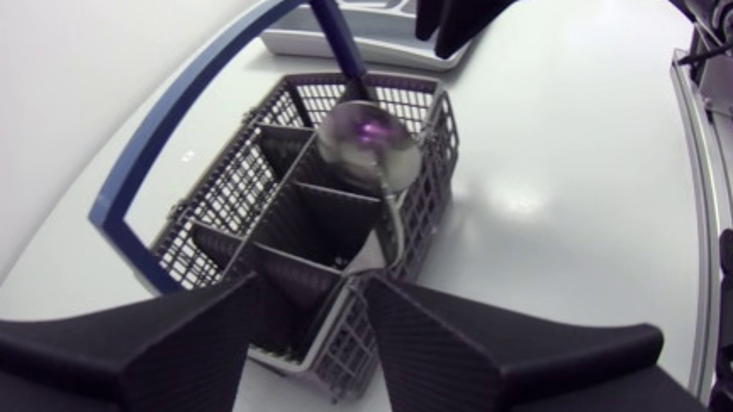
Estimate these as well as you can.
shallower of the point at (x=2, y=107) and the point at (x=447, y=38): The point at (x=447, y=38).
nearer of the point at (x=134, y=82) and the point at (x=365, y=365): The point at (x=365, y=365).
deeper of the point at (x=209, y=212) and the point at (x=243, y=90): The point at (x=243, y=90).
3D distance between the point at (x=603, y=199) and the point at (x=365, y=365): 252mm.
the point at (x=603, y=199) distance to camera: 307mm.
the point at (x=2, y=107) → the point at (x=243, y=90) length: 429mm.
